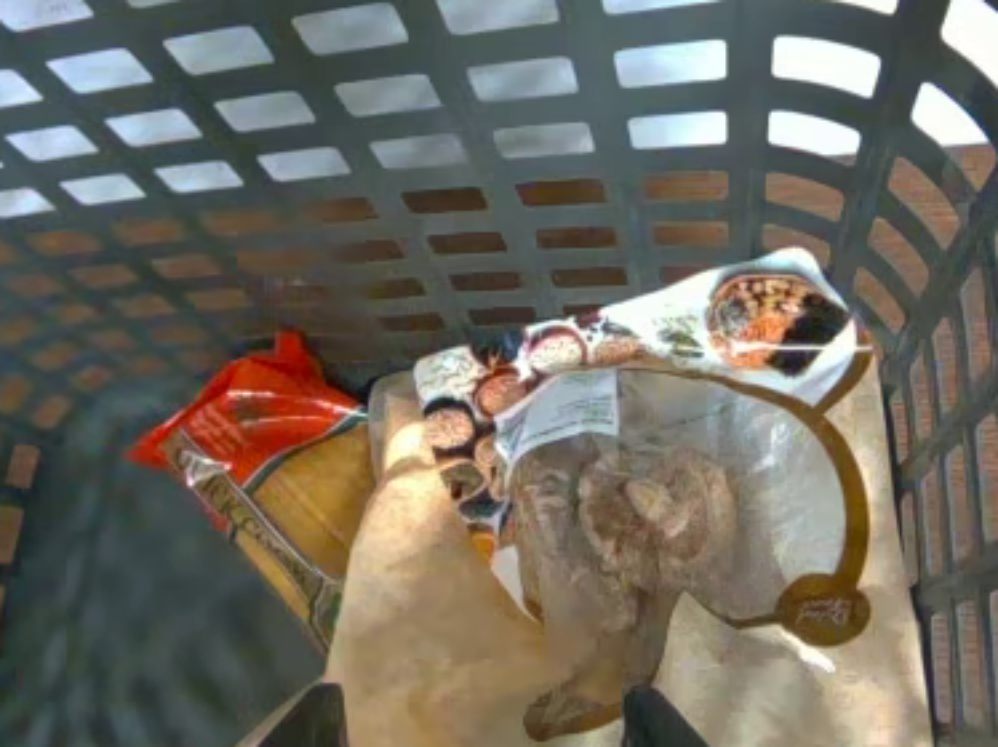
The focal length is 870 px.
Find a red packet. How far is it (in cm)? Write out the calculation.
Pixel: (233, 428)
Endpoints: (236, 540), (363, 414)
Size in the image = √((363 − 236)² + (540 − 414)²) = 179 px
Actual size ≈ 7.3 cm
Depth = focal length × actual size / size in the image = 870 × 7.3 / 179 = 35.5 cm
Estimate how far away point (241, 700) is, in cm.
35.8
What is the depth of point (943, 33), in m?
0.162
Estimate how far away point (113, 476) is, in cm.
40.1
